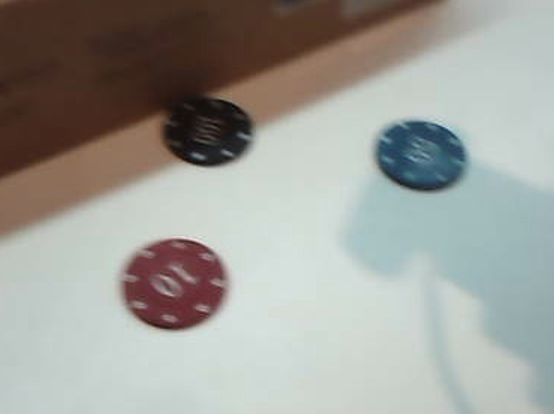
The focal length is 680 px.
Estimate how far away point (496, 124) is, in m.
0.301
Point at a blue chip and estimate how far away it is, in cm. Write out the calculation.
Location: (422, 156)
Edge pixels: (378, 155), (464, 155)
Apparent size = 464 − 378 = 86 px
Actual size ≈ 3.7 cm
Depth = focal length × actual size ÷ apparent size = 680 × 3.7 ÷ 86 = 29.3 cm
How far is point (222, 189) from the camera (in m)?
0.273
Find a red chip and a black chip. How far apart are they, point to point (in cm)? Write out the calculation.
Red chip: at (172, 280), depth ≈ 24.6 cm
Black chip: at (205, 129), depth ≈ 29.0 cm
Offset across the image ≈ 6.6 cm
Depth offset = 29.0 − 24.6 = 4.4 cm
Distance = √(offset across the image² + depth offset²) = √(6.6² + 4.4²) = 7.9 cm
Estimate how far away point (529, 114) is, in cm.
30.5
